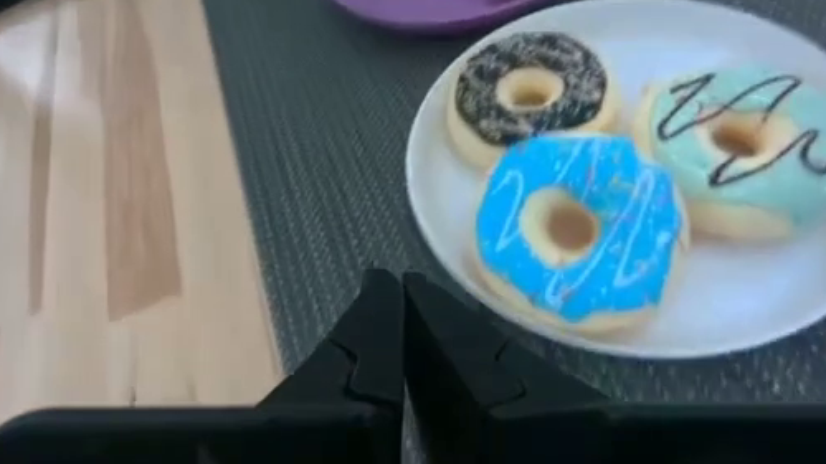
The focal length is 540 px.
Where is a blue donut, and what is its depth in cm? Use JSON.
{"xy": [583, 164], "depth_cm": 21.2}
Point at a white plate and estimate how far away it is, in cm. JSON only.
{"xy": [760, 289], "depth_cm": 20.2}
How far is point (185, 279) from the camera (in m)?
0.296
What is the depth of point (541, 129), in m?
0.244
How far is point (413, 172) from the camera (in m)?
0.268
